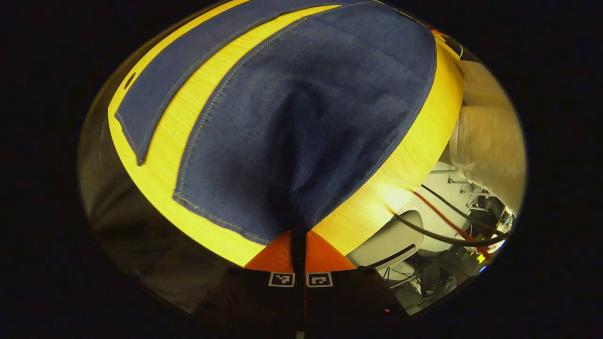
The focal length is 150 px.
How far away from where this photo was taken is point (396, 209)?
13.7 centimetres

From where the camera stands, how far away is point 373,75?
0.328 ft

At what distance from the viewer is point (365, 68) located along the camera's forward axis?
0.098 m

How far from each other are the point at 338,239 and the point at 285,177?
97 millimetres

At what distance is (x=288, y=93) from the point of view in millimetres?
111

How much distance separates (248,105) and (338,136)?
8.4cm

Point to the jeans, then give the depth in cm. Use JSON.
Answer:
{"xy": [306, 117], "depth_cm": 11.6}

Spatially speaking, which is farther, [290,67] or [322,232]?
[322,232]

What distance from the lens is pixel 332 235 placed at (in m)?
0.144

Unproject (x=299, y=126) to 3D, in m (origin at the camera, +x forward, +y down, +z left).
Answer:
(0.118, -0.043, 0.001)

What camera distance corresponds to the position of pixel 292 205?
0.430ft

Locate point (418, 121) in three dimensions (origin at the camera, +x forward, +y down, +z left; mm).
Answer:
(112, -60, -121)

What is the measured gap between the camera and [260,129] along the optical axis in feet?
0.390

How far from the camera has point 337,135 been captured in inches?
4.62

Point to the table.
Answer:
[165,165]

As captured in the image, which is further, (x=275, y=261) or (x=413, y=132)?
(x=413, y=132)

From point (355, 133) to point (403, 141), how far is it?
0.178ft

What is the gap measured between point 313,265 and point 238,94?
16.4cm
